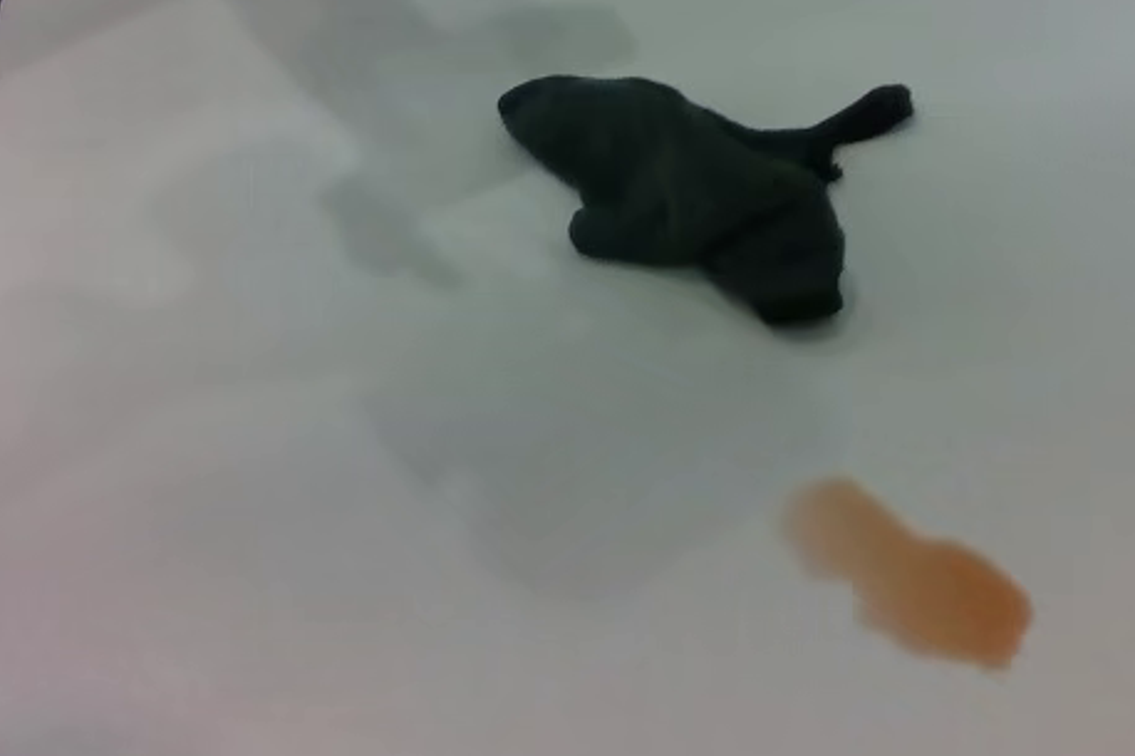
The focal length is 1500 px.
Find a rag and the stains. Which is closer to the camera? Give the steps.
Rag: pixel (680, 194), depth ≈ 45.0 cm
Stains: pixel (910, 573), depth ≈ 37.2 cm
Comparison: 37.2 < 45.0
Answer: stains
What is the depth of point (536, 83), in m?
0.51
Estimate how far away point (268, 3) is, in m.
0.59
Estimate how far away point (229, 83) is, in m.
0.55
